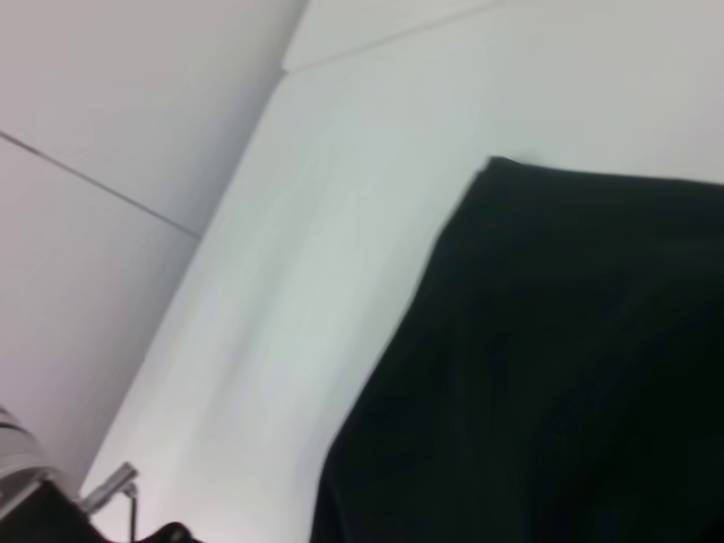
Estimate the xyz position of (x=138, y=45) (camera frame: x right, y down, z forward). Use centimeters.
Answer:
(-25.1, -24.9, 75.5)

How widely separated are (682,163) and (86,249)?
64.2 cm

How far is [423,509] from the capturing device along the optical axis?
1.158ft

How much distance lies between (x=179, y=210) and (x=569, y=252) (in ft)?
1.885

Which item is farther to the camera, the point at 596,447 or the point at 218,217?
the point at 218,217

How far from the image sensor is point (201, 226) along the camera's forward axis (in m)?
0.837

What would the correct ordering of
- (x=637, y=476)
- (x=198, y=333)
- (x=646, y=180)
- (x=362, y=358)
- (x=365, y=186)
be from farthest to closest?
(x=198, y=333)
(x=365, y=186)
(x=362, y=358)
(x=646, y=180)
(x=637, y=476)

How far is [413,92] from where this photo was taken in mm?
549

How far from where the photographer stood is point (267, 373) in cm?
54.0

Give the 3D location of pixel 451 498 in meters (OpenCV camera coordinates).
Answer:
(0.041, 0.111, 0.341)

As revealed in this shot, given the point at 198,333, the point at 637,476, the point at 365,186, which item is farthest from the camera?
the point at 198,333

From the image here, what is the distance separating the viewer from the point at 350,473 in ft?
1.317

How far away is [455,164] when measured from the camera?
46.4 cm

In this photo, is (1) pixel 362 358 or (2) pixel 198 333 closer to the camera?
(1) pixel 362 358

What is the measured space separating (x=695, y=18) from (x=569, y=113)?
0.078 metres

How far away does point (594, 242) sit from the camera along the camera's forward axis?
1.117 ft

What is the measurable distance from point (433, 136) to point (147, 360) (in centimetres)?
43.2

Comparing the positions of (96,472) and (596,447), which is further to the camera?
(96,472)

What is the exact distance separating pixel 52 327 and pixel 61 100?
247 mm

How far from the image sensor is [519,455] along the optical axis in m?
0.317

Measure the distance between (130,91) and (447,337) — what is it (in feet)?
1.770

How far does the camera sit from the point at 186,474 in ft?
1.876

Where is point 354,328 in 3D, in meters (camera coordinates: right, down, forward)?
(-0.009, 0.038, 0.474)
